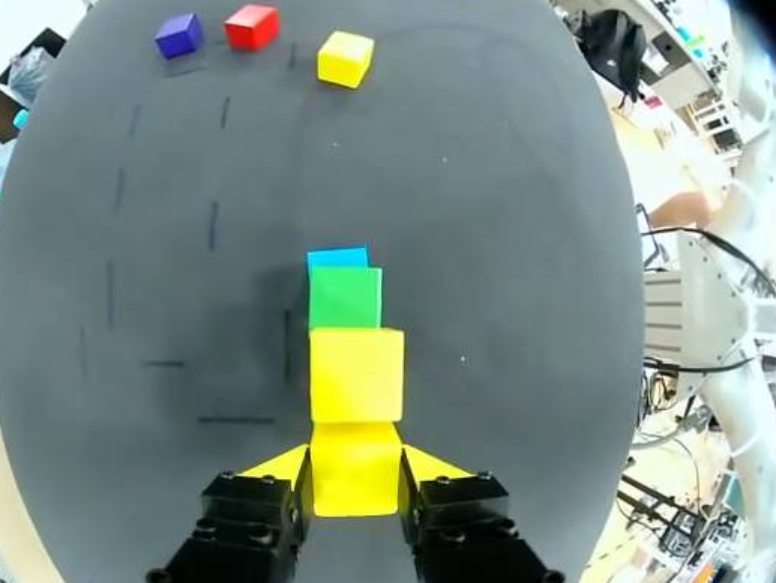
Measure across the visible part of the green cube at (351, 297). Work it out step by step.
True size ≈ 2.9 cm
Edges: (309, 297), (380, 297)
Size in pixels = 380 - 309 = 71 px
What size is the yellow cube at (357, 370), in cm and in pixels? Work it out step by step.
True size ≈ 3.1 cm
Edges: (357, 328), (357, 421)
Size in pixels = 421 - 328 = 93 px
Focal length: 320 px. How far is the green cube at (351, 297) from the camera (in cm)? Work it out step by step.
Depth = focal length * true size / size in pixels = 320 * 2.9 / 71 = 13.1 cm
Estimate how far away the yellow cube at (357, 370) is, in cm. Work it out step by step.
Depth = focal length * true size / size in pixels = 320 * 3.1 / 93 = 10.7 cm
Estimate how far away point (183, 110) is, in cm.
17.0
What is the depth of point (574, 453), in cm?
21.2
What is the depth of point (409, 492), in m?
0.081
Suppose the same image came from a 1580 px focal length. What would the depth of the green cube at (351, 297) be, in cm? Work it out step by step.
Depth = focal length * true size / size in pixels = 1580 * 2.9 / 71 = 64.5 cm
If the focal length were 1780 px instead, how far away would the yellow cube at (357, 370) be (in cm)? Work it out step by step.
Depth = focal length * true size / size in pixels = 1780 * 3.1 / 93 = 59.3 cm
